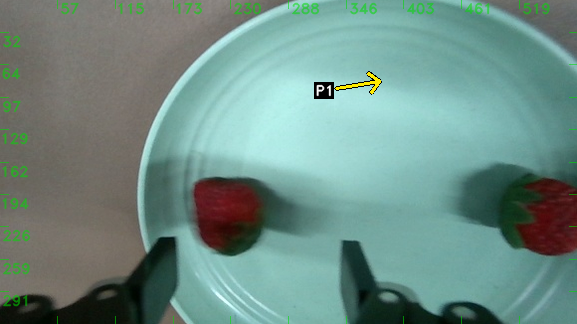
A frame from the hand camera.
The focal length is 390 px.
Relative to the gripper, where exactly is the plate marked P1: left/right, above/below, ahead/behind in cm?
right 5.0 / up 8.0 / forward 0.3
